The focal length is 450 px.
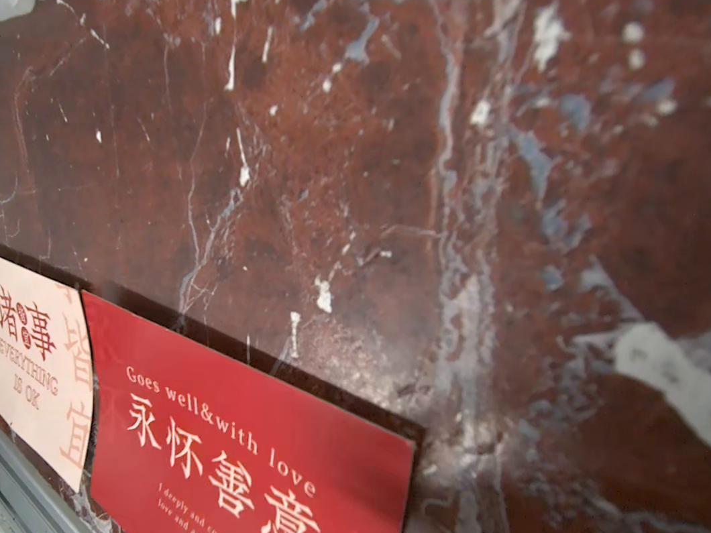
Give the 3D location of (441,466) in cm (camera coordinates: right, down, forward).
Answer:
(1.9, 4.3, 10.4)

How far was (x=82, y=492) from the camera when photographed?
0.672 ft

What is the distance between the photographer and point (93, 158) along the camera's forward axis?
17.3cm

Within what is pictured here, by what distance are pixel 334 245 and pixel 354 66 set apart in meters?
0.04

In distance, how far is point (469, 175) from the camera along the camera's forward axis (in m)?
0.10

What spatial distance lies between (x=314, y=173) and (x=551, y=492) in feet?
0.28

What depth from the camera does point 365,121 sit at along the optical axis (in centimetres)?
10.9

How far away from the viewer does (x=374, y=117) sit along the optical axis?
0.355 feet

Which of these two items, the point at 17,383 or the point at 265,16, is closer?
the point at 265,16

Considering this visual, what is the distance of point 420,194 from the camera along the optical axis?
103mm

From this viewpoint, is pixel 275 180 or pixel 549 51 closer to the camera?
pixel 549 51

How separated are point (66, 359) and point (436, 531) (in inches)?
7.35

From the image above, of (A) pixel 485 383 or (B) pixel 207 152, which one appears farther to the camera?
(B) pixel 207 152

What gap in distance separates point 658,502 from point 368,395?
0.192ft

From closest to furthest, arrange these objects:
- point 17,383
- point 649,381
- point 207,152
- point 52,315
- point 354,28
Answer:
point 649,381, point 354,28, point 207,152, point 52,315, point 17,383

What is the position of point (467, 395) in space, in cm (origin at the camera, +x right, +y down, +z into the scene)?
(2.4, 2.7, 10.1)

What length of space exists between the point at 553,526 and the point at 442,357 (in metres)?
0.04

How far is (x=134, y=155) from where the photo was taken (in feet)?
0.52

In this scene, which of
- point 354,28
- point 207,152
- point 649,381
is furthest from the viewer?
point 207,152

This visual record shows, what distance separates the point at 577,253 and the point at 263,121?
0.272ft

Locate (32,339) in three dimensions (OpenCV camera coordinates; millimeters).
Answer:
(-173, 36, 218)

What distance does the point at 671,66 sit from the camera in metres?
0.08

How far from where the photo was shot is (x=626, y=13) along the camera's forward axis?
84 mm
